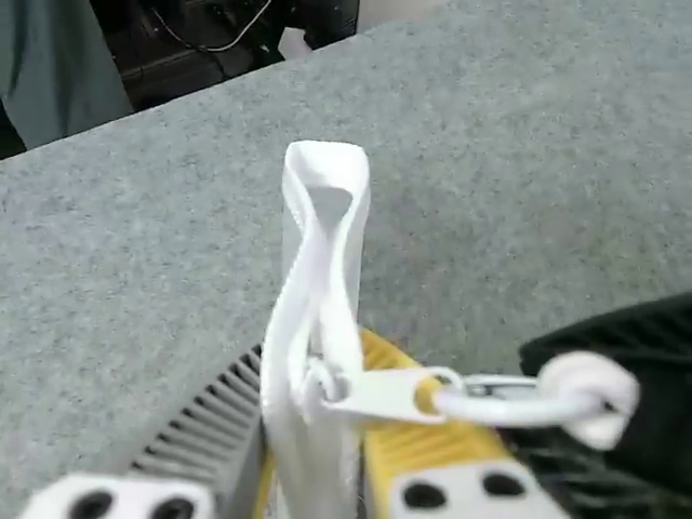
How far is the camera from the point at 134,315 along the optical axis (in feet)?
1.131

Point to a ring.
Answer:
(492, 399)

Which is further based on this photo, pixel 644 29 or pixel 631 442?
pixel 644 29

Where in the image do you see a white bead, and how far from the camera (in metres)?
(583, 388), 0.087 metres

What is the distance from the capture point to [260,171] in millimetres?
410

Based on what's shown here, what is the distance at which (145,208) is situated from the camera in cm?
38.8

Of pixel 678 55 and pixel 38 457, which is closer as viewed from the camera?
pixel 38 457

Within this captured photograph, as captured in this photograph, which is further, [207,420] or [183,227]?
[183,227]

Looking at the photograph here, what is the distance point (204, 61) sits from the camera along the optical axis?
136.1cm

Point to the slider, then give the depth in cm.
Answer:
[374, 395], 10.0 cm

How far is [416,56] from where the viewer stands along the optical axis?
1.596ft

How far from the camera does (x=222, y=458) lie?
87 mm

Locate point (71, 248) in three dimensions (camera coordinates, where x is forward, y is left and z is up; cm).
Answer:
(36.9, 19.6, 0.3)

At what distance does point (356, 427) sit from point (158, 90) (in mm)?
1369

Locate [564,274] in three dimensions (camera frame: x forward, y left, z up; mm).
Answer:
(373, -175, -16)

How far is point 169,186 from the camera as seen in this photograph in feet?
1.311

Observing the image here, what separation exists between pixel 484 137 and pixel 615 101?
14.2cm

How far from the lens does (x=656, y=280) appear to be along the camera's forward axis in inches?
14.74

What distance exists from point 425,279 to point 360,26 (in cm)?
98.5
